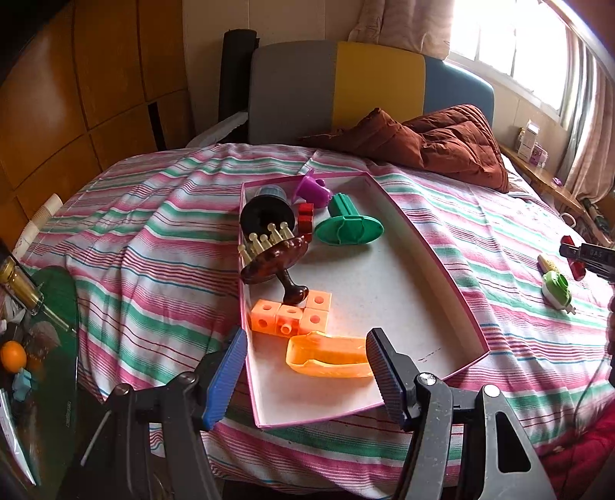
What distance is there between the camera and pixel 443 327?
19.2 centimetres

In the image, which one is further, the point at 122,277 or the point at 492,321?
the point at 122,277

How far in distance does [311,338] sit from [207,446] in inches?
4.81

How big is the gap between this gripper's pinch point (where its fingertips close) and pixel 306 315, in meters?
0.05

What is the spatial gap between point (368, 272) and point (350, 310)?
0.05 metres

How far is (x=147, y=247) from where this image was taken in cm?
27.0

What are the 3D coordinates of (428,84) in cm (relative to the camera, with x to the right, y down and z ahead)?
(50.7, -76.2, 65.4)

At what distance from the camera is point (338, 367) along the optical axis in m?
0.15

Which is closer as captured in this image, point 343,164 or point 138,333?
point 138,333

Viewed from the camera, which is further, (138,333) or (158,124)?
(158,124)

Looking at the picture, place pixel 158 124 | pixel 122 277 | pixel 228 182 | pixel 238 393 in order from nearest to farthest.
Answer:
pixel 238 393, pixel 122 277, pixel 228 182, pixel 158 124

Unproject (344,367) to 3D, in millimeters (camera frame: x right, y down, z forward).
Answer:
(27, 66, 149)

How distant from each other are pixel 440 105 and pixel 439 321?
0.99 meters

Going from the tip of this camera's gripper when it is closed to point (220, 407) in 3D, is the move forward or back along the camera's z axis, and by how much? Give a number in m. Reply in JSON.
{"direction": "back", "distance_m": 0.058}

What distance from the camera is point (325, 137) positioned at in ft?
1.47

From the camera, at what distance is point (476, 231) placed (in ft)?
1.01

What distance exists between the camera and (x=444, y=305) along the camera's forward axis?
0.20 m

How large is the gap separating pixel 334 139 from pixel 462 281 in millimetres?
373

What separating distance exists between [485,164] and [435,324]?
0.51 m

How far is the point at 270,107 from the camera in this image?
33.39 inches

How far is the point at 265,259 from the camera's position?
0.18m

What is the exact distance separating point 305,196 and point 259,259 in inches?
5.91

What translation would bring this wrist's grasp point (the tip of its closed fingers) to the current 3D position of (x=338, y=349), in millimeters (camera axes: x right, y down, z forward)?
(24, 24, 34)

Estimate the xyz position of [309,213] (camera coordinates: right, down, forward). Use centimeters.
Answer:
(0.4, -6.0, 25.4)

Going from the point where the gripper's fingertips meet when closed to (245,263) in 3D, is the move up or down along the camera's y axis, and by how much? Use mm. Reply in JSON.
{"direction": "up", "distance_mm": 39}

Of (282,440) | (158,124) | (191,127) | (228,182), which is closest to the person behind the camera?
(282,440)

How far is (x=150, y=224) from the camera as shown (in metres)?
0.29
